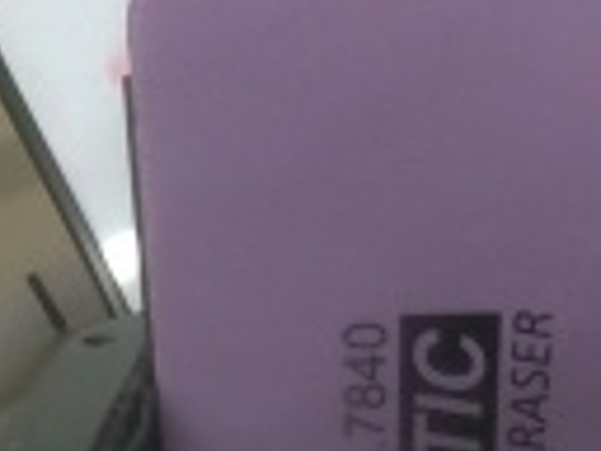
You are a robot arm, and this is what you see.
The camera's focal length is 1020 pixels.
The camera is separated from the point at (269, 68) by 3 inches.
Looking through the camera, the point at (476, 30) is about 3 inches away.
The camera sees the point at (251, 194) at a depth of 3 inches.
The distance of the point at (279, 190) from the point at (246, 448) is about 1 inch.
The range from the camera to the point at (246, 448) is 3 inches.
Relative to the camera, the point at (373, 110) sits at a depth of 3 inches.
